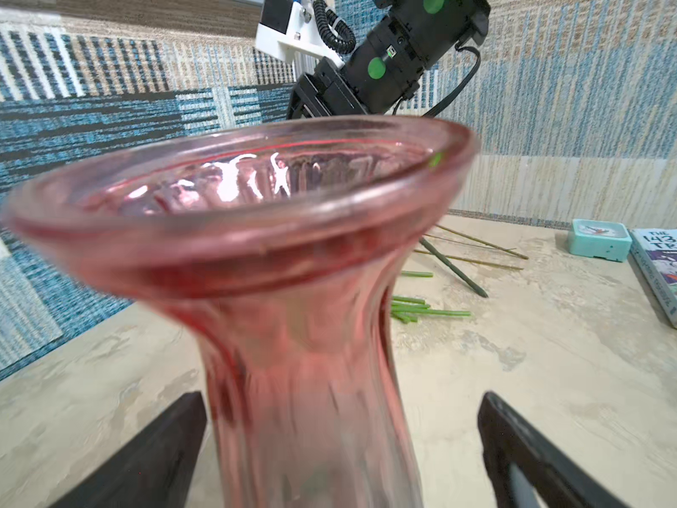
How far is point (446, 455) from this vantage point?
0.21 metres

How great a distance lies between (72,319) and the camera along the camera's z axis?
0.38m

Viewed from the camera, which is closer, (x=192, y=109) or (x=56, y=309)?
(x=56, y=309)

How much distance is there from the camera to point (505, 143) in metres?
0.52

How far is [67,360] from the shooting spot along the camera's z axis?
32.3cm

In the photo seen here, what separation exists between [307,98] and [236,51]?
0.40 metres

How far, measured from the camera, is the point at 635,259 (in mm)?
381

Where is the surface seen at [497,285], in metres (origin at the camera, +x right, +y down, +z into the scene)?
(0.204, 0.038, 0.366)

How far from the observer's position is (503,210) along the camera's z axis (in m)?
0.57

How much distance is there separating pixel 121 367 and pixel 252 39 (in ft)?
1.82

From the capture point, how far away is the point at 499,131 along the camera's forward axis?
51.4 cm

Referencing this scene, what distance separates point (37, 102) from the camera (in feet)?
1.05

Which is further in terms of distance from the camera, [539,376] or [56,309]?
[56,309]

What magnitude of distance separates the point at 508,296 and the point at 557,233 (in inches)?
8.30

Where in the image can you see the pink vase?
[299, 263]

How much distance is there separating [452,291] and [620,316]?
16.9 centimetres

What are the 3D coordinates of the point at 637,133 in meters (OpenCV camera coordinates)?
(0.452, -0.171, 0.424)
